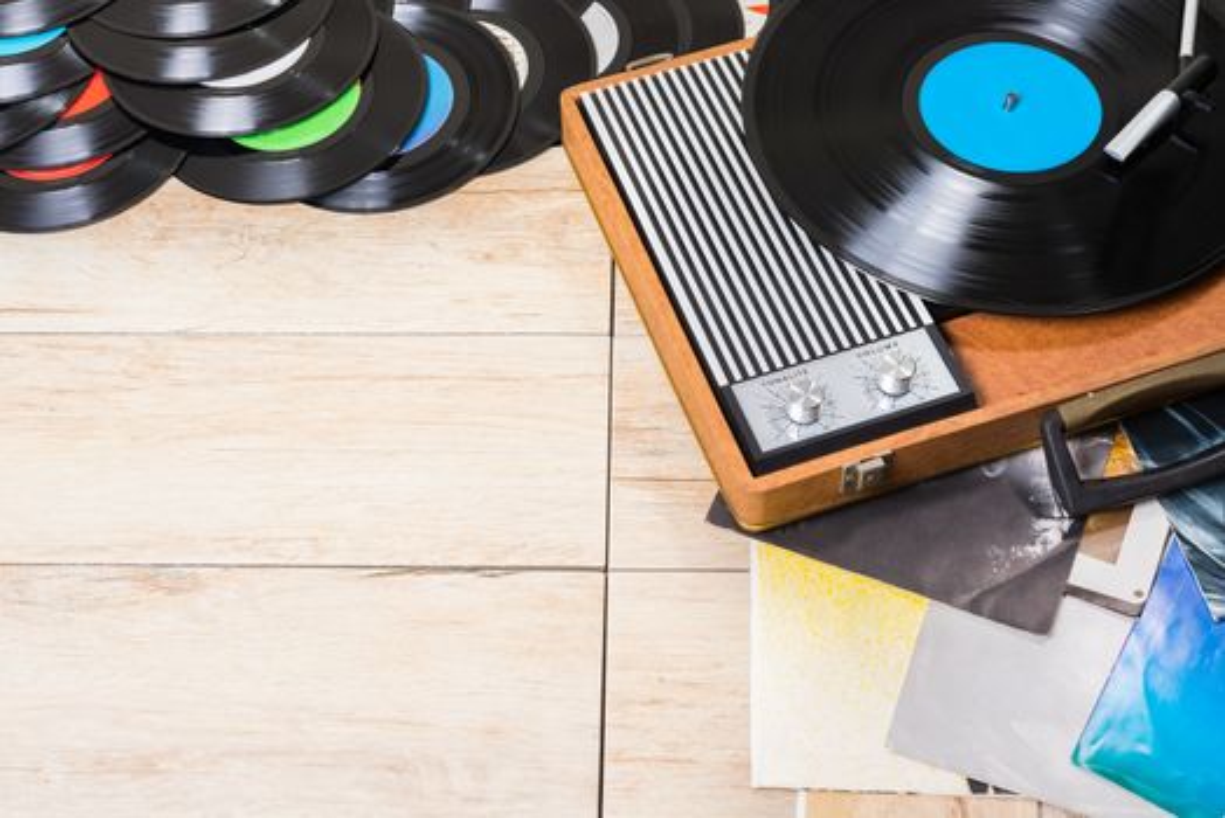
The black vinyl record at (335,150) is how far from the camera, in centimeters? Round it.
Depth: 158 centimeters.
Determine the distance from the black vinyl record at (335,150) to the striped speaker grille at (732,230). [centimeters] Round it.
Somewhere around 34 centimeters.
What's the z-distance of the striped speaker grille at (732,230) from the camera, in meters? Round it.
Roughly 1.38 meters.
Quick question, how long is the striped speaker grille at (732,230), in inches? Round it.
Maybe 8 inches.
